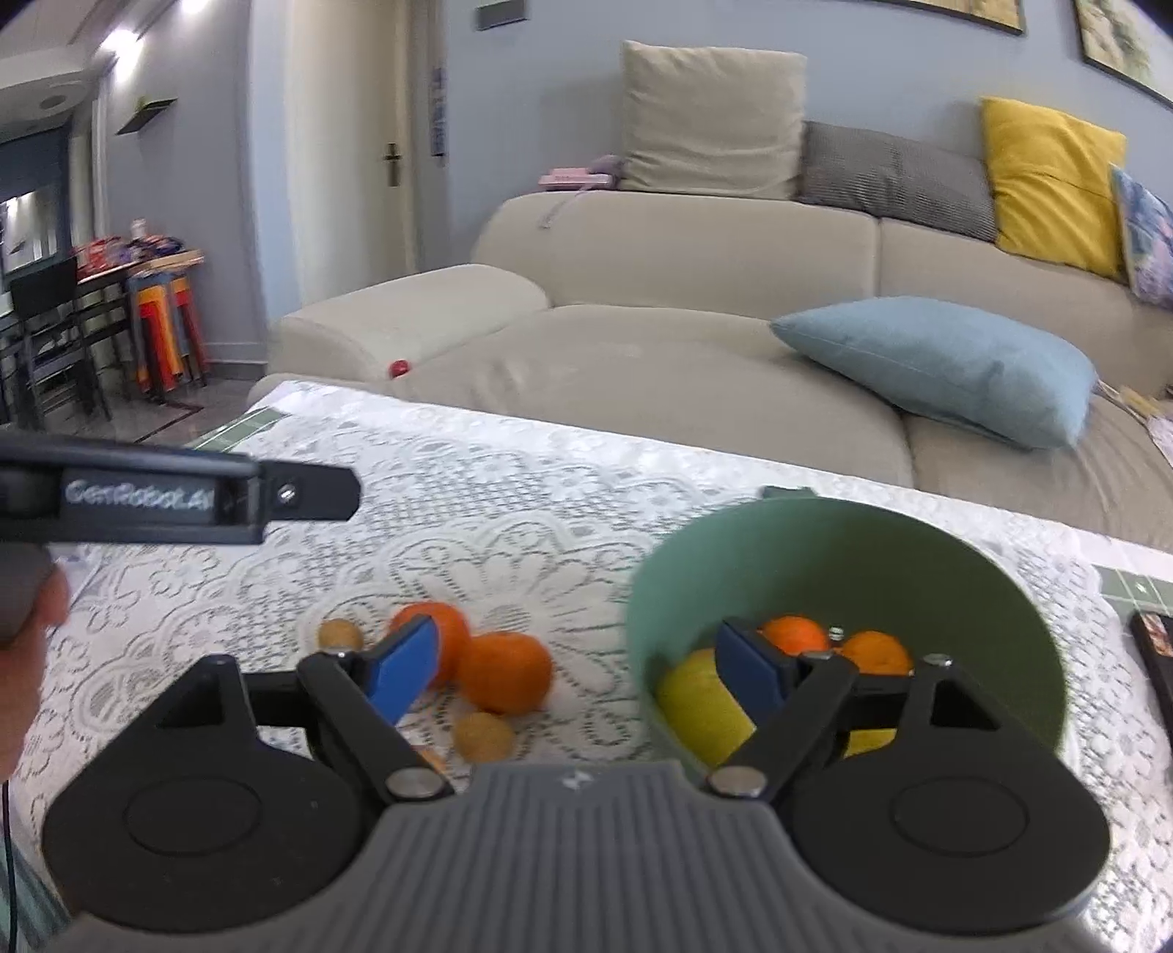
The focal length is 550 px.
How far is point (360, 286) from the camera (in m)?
2.566
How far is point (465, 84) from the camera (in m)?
1.310
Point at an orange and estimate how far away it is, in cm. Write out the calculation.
Pixel: (506, 670)
Endpoints: (459, 665), (552, 681)
Size in the image = sqrt((552 - 459)^2 + (681 - 665)^2) = 94 px
True size ≈ 4.4 cm
Depth = focal length * true size / size in the image = 550 * 4.4 / 94 = 25.7 cm
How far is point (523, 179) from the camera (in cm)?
139.1
